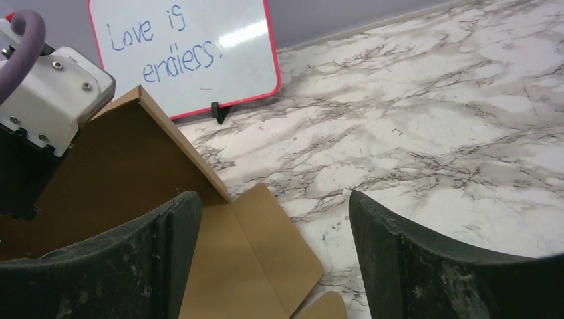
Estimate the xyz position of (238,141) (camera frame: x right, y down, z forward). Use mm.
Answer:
(-79, -35, 505)

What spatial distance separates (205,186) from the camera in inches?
16.04

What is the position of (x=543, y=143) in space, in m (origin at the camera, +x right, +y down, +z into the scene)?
(0.277, -0.018, 0.305)

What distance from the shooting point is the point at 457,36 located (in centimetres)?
47.1

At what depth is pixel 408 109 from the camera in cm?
40.6

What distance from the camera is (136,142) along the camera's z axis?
329mm

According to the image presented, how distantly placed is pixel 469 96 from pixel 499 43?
4.81 inches

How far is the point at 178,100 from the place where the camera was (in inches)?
22.89

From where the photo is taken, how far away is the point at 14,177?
0.20m

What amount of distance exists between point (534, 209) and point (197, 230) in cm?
30.5

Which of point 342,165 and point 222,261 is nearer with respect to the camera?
point 222,261

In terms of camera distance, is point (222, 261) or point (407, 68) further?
point (407, 68)

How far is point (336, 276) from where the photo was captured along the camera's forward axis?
29.6cm

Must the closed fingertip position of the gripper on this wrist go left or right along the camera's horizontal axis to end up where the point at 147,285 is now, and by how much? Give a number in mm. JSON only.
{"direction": "left", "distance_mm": 39}

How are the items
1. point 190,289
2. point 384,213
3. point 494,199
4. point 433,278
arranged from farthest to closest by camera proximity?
point 190,289 → point 494,199 → point 384,213 → point 433,278

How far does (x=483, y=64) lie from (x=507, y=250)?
281 millimetres

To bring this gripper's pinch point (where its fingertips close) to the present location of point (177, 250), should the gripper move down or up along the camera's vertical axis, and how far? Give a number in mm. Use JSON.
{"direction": "down", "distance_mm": 18}

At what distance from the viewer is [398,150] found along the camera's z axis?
36.8 centimetres

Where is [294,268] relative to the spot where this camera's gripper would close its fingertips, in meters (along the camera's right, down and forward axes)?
(0.017, 0.095, 0.155)

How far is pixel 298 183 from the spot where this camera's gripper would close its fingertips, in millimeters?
246

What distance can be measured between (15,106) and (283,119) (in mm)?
359

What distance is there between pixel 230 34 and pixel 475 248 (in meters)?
0.53

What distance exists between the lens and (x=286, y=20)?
63.6cm

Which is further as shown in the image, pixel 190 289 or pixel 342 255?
pixel 190 289

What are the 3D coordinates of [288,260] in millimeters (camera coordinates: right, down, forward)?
(5, 108, 315)

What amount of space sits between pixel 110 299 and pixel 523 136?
1.315 feet

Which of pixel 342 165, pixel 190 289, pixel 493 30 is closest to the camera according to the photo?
pixel 190 289
